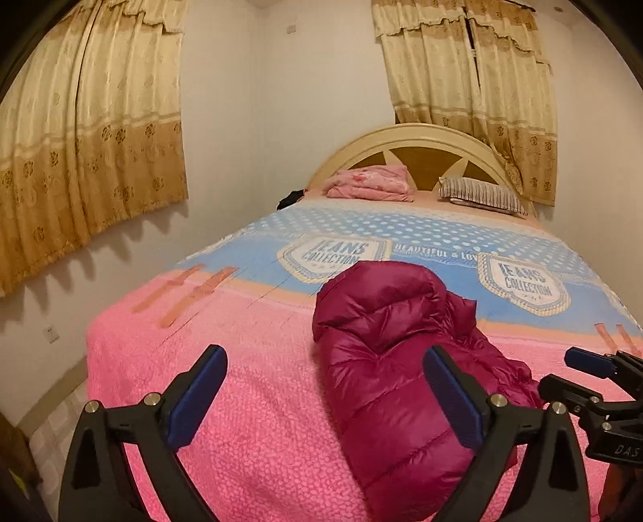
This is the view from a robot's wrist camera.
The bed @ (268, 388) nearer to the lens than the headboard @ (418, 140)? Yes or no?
yes
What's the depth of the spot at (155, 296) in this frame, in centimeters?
Close to 50.5 centimeters.
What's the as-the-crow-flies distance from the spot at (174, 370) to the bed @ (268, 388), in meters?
roughly 0.158 meters
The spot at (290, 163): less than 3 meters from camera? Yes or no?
yes
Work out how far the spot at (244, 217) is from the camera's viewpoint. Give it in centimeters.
The spot at (244, 217) sits about 207.3 centimeters away.
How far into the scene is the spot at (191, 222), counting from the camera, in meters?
Around 1.532 meters.
